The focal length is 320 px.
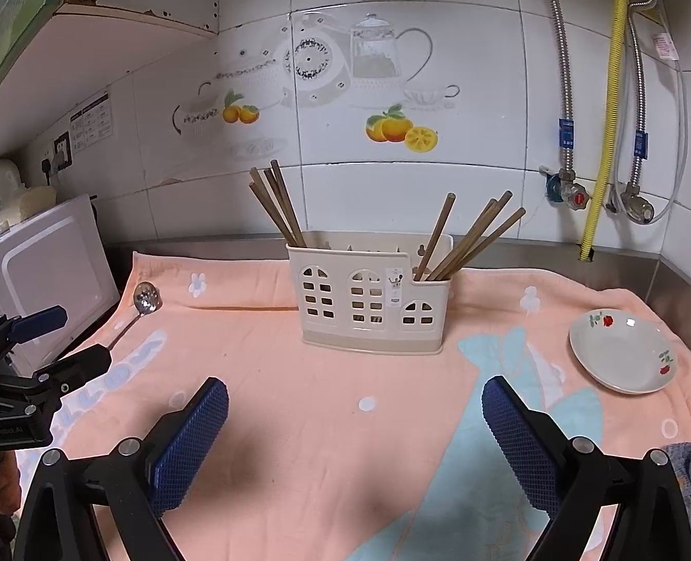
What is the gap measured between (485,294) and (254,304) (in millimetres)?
364

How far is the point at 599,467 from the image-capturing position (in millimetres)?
50

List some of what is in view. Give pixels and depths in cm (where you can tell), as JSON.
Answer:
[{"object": "peach towel", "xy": [302, 431], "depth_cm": 30.1}, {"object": "white dish", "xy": [623, 353], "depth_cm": 31.7}, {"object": "metal slotted spoon", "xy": [142, 307], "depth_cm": 52.6}, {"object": "cream utensil holder", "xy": [370, 302], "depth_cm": 37.3}, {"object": "white appliance", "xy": [44, 276]}]

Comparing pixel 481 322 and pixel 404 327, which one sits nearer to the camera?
pixel 404 327

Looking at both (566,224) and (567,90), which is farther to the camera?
(566,224)

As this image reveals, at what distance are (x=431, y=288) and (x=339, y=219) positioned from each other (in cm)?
19.6

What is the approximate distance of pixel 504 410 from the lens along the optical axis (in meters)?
0.090

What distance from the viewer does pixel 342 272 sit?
36.3 cm

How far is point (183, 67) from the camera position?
39.6 centimetres

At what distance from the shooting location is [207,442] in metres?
0.089

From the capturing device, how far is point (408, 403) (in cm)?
32.8

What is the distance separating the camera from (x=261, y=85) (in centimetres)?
40.0

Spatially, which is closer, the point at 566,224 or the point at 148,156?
the point at 566,224

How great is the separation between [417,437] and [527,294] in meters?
0.289

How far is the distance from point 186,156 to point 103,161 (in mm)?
250

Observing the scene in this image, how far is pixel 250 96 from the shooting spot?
41.1 centimetres

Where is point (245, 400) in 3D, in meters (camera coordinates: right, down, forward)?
(-0.117, 0.139, 0.341)

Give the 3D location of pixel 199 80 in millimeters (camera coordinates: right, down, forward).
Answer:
(-239, -327, 405)
